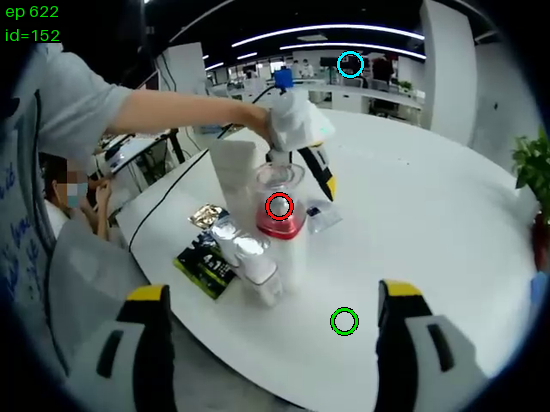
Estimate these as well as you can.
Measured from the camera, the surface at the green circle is 7 in away.
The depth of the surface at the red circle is 5 in.
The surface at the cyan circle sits 123 in from the camera.
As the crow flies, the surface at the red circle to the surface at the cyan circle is 193 in.
